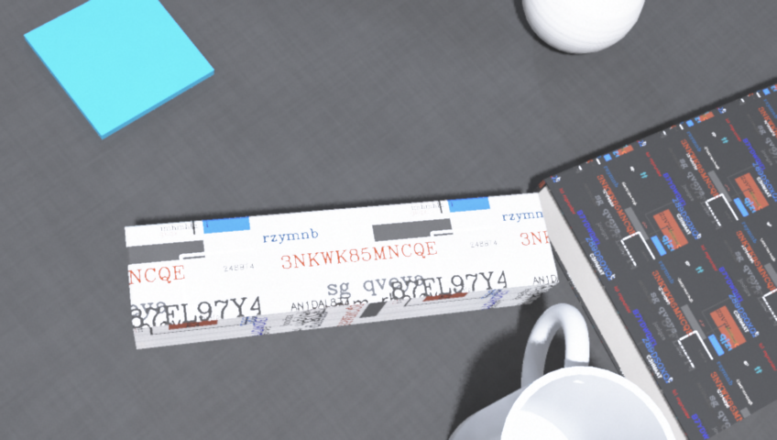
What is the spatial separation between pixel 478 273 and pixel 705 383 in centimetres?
12.4

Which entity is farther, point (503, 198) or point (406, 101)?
point (406, 101)

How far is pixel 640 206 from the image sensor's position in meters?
0.473

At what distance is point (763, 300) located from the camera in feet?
1.539

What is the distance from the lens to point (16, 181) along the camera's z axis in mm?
441

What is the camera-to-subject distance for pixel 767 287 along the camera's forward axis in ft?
1.550

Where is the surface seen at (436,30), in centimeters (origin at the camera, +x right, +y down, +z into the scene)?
(2.7, -10.7, 52.1)

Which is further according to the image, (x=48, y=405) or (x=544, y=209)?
(x=544, y=209)

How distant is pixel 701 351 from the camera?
0.452m

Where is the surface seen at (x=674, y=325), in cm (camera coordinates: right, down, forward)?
(14.0, 5.2, 45.4)

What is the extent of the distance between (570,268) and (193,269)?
19.5 centimetres

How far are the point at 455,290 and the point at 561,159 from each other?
4.90 inches

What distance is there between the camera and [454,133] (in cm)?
50.0

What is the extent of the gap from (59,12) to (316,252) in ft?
0.632

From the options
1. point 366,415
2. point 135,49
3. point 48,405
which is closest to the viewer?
point 48,405

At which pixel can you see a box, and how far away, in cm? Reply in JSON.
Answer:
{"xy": [334, 268], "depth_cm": 41.6}

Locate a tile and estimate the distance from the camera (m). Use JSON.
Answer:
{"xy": [118, 60], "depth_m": 0.469}

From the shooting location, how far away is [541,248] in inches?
17.39

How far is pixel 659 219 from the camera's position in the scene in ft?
1.552
